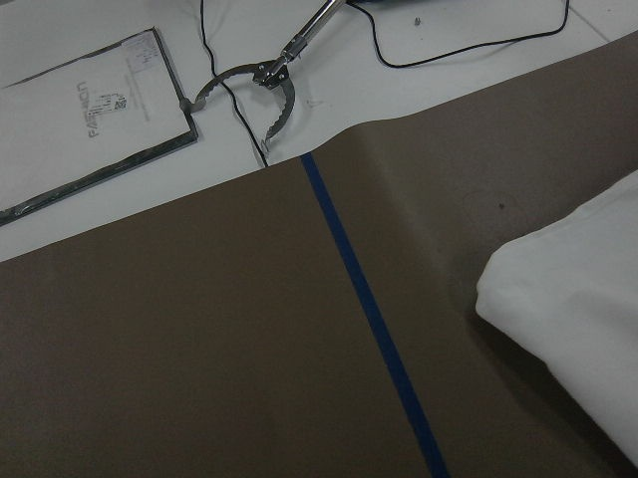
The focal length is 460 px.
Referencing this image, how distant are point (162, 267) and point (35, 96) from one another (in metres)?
0.49

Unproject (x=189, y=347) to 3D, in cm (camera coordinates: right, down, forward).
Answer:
(-9.2, 7.5, 33.1)

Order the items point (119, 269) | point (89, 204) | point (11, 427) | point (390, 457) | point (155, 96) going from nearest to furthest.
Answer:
point (390, 457), point (11, 427), point (119, 269), point (89, 204), point (155, 96)

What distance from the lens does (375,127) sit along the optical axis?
0.40 metres

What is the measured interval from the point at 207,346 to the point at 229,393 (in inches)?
1.53

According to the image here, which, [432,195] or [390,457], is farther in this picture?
[432,195]

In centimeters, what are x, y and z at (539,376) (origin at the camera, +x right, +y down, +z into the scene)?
(13.5, 8.3, 28.4)

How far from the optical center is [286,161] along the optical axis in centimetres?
40.3

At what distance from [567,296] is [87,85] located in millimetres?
674

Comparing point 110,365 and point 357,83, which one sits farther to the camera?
point 357,83

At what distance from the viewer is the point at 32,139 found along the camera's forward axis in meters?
0.63

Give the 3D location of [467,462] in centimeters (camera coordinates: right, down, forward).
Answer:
(8.5, 12.7, 26.6)

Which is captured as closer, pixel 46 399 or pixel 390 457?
pixel 390 457

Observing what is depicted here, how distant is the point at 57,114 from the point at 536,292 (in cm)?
65.1

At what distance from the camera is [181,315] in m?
0.34

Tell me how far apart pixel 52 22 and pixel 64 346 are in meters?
0.67

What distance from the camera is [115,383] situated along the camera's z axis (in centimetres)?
32.5

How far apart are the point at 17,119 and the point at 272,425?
2.014 feet

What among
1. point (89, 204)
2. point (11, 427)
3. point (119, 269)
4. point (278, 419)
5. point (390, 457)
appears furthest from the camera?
point (89, 204)

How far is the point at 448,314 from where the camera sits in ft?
1.03

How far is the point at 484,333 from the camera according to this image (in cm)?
30.3

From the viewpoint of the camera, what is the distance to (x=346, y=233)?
1.173ft

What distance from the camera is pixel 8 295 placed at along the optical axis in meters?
0.38
